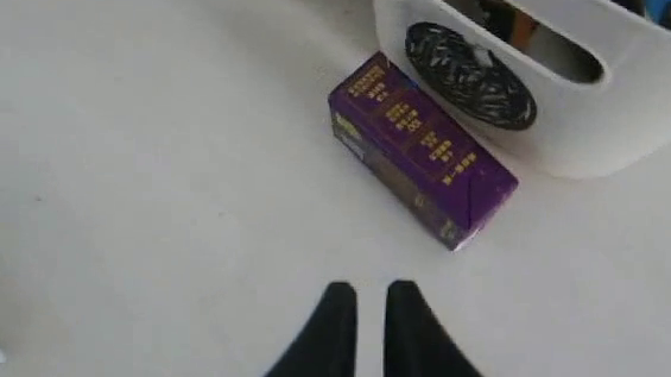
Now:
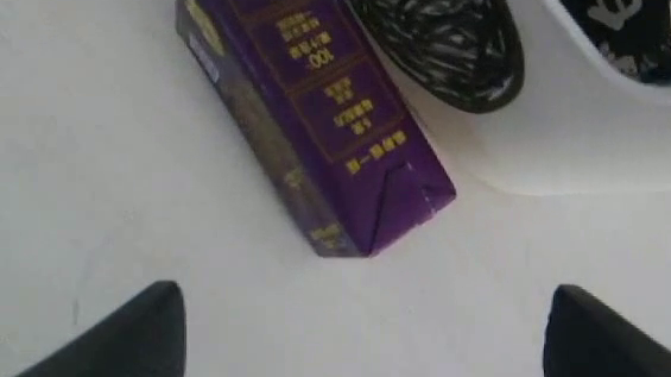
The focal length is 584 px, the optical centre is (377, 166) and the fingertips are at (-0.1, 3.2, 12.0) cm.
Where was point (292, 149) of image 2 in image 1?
[410, 180]
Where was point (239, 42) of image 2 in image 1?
[367, 129]
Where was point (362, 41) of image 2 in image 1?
[437, 108]
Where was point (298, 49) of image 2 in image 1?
[401, 124]
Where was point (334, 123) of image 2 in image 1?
[430, 158]
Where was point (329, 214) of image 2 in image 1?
[440, 213]
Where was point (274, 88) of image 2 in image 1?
[393, 148]
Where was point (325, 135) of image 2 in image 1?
[427, 167]
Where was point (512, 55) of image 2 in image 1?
[522, 89]
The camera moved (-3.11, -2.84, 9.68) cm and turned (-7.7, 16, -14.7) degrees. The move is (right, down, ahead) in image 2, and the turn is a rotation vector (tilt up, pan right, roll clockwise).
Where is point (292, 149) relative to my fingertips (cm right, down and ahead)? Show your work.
Same point in image 1: (410, 180)
Lens distortion: small
With the camera's turn undone = (410, 180) rotated by (7.7, -16, 14.7) degrees = (252, 88)
Disparity in y = 88 - 149 = -61 px
Pixels from centre = 88 - 166 = -78 px
Depth = (focal length × move down - pixels from centre × move ahead) / disparity = (584 × (-2.84) - (-78) × 9.68) / (-61) = (-1658.56 - (-755.04)) / (-61) = -903.52 / (-61) = 14.8 cm
Right of the camera = (x - centre x) × depth / focal length = (292 - 377) × 14.8 / 584 = -2.2 cm
Down from the camera = (y - centre y) × depth / focal length = (149 - 166) × 14.8 / 584 = -0.4 cm
Offset = (right, down, depth) - fingertips = (-2.2, -0.4, 14.8) - (-0.1, 3.2, 12.0) = (-2.1, -3.6, 2.8) cm
Between the fingers? no
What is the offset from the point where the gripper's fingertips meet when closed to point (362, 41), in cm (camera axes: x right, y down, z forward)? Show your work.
Same point in image 1: (437, 108)
Lens distortion: small
With the camera's turn undone = (437, 108) rotated by (7.7, -16, 14.7) degrees = (297, 23)
Disparity in x = 297 - 362 = -65 px
Pixels from centre = 297 - 377 = -80 px
Depth = (focal length × move right - pixels from centre × move ahead) / disparity = (584 × (-3.11) - (-80) × 9.68) / (-65) = (-1816.24 - (-774.4)) / (-65) = -1041.84 / (-65) = 16.0 cm
Right of the camera = (x - centre x) × depth / focal length = (362 - 377) × 16.0 / 584 = -0.4 cm
Down from the camera = (y - centre y) × depth / focal length = (41 - 166) × 16.0 / 584 = -3.4 cm
Offset = (right, down, depth) - fingertips = (-0.4, -3.4, 16.0) - (-0.1, 3.2, 12.0) = (-0.3, -6.6, 4.0) cm
Between the fingers? no
